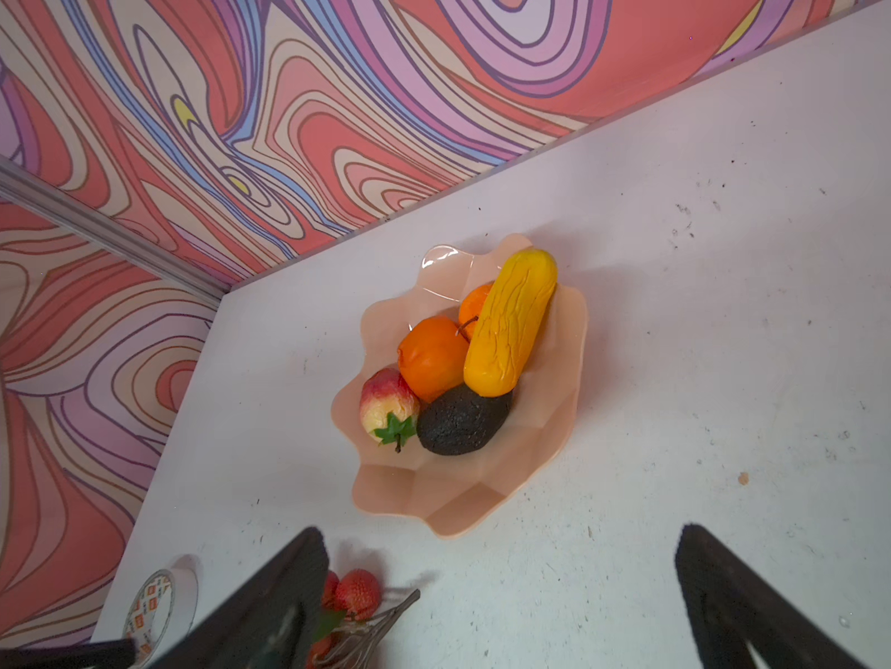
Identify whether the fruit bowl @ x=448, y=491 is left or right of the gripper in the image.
left
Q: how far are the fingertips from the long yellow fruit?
approx. 215 millimeters
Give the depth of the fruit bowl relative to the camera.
approx. 307 millimeters
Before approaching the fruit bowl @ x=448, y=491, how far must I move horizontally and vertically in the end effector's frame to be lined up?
left: 37 millimeters, down: 160 millimeters
